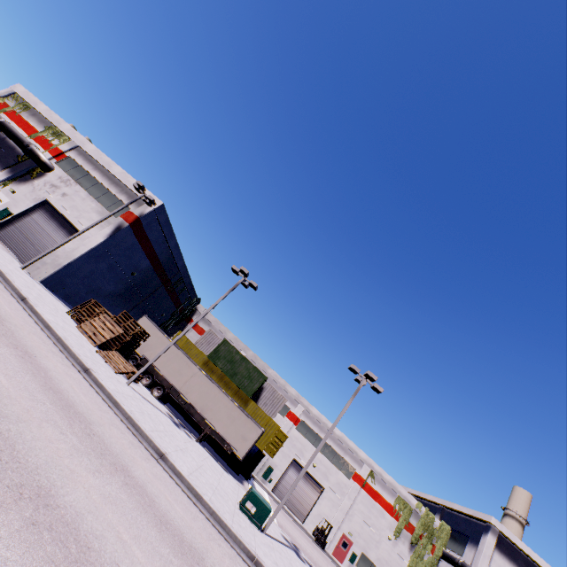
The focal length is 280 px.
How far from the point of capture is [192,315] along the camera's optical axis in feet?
143

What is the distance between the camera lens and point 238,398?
29.0 meters

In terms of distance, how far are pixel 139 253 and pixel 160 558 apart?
25238mm

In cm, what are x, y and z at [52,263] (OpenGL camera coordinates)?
(-1725, 149, -2119)

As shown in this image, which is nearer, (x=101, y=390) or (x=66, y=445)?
(x=66, y=445)

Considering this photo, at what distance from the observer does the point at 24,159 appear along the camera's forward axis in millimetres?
25703

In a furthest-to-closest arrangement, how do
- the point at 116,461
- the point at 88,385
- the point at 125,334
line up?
the point at 125,334
the point at 88,385
the point at 116,461

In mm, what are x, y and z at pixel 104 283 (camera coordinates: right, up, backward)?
(-16362, -41, -25984)

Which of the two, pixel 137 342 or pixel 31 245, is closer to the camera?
pixel 137 342

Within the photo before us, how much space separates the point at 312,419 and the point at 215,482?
26.5 meters

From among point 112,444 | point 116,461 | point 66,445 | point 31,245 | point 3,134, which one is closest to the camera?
point 66,445

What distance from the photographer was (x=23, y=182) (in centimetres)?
2458

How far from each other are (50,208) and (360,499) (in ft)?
149

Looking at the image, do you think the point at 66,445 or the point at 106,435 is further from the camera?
the point at 106,435

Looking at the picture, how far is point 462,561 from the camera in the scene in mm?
34188

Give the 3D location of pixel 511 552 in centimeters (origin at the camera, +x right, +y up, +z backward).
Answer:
(2786, -3284, -3462)

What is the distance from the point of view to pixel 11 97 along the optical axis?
96.3ft

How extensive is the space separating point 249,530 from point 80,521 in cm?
1009

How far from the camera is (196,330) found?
42.5 m

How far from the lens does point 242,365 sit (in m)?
30.3

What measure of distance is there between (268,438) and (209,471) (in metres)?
13.3

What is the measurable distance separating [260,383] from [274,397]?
10.9ft

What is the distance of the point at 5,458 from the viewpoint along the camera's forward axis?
15.9 feet
